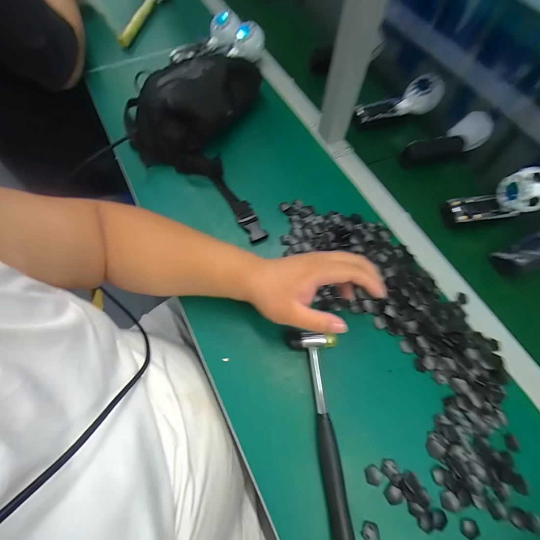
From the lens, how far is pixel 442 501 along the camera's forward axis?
0.319 m

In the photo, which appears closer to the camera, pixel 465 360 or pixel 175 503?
pixel 175 503

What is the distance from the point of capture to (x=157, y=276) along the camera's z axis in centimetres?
37.3

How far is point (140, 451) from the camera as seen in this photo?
0.837 ft

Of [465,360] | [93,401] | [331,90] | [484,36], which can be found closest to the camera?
[93,401]

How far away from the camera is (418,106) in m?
0.540

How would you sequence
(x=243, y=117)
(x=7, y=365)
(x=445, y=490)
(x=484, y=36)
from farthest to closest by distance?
(x=484, y=36) > (x=243, y=117) > (x=445, y=490) > (x=7, y=365)

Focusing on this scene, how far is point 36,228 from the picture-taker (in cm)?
31.5

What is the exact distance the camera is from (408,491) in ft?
1.054

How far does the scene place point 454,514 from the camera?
0.314m

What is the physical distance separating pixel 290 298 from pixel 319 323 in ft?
0.131

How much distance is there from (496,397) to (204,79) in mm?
626

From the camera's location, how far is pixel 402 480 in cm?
32.4

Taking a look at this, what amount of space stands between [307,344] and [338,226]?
19.2 centimetres

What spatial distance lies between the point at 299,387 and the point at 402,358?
0.143 metres

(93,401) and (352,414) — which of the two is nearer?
(93,401)

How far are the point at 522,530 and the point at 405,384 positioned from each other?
174mm

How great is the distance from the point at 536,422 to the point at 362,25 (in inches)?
21.73

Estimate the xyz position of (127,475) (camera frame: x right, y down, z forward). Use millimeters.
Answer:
(-113, 164, 229)

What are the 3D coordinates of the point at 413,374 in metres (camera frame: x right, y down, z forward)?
(0.187, 0.137, 0.376)

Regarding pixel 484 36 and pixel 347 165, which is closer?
pixel 347 165

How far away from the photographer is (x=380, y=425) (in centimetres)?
35.3

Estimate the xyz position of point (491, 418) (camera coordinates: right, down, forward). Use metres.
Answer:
(0.269, 0.180, 0.350)
